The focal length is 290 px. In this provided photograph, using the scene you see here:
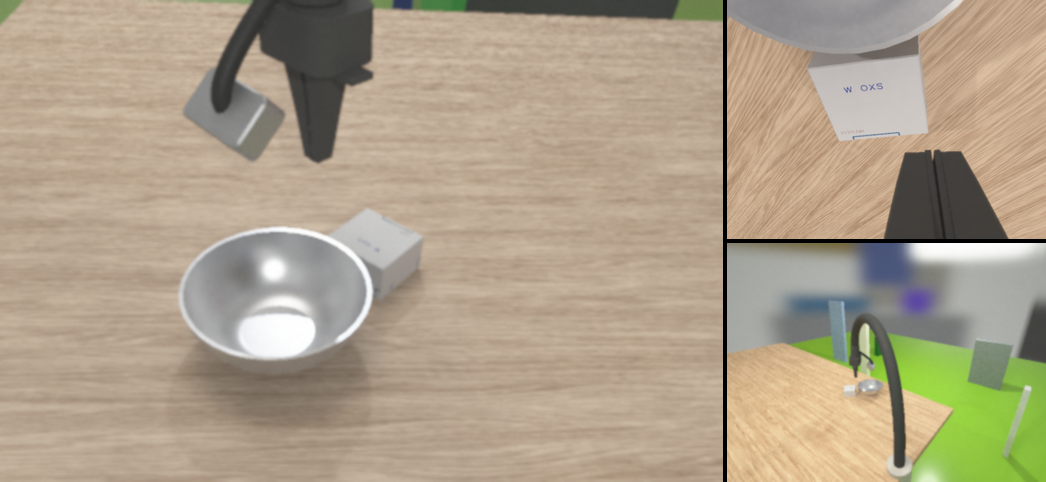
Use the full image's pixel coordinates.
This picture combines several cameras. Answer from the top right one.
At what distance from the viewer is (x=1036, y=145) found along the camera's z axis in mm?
254

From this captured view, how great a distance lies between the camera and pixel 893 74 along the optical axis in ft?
0.554

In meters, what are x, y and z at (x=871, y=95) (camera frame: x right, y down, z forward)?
(-0.009, -0.015, 0.180)

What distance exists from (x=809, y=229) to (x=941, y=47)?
12.25 inches

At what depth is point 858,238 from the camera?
0.399 metres

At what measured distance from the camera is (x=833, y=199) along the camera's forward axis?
334mm

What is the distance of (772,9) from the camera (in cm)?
14.6

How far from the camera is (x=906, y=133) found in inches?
7.91

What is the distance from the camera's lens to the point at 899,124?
0.196m

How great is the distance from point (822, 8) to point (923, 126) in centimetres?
9.5

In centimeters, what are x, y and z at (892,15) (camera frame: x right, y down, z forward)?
(0.3, -5.2, 14.6)

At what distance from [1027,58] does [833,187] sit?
22.8 centimetres

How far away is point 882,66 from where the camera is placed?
0.543 feet
